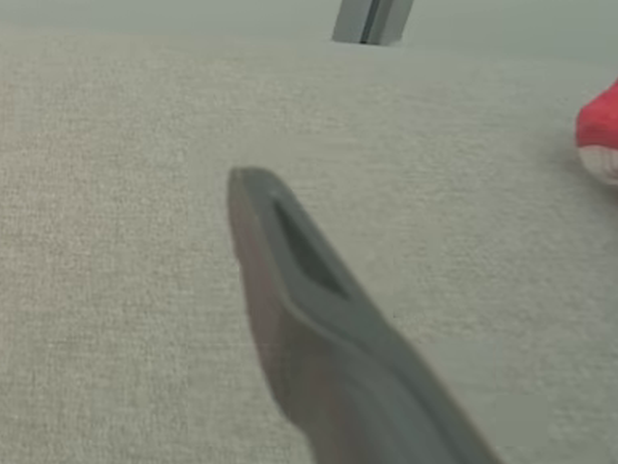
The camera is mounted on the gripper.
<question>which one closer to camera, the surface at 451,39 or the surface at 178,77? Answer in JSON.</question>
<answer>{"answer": "surface at 178,77"}</answer>
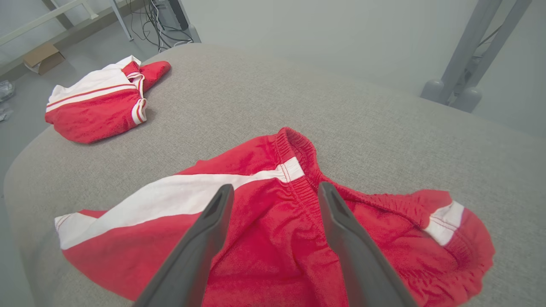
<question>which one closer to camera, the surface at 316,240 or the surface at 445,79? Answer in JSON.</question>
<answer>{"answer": "surface at 316,240"}</answer>
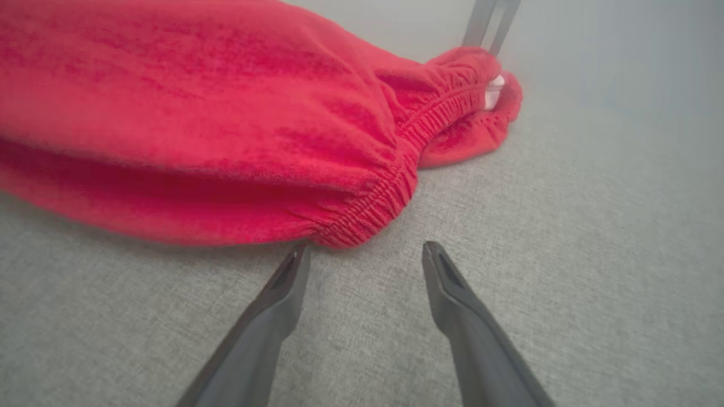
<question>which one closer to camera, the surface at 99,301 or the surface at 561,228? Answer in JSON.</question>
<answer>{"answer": "surface at 99,301"}</answer>
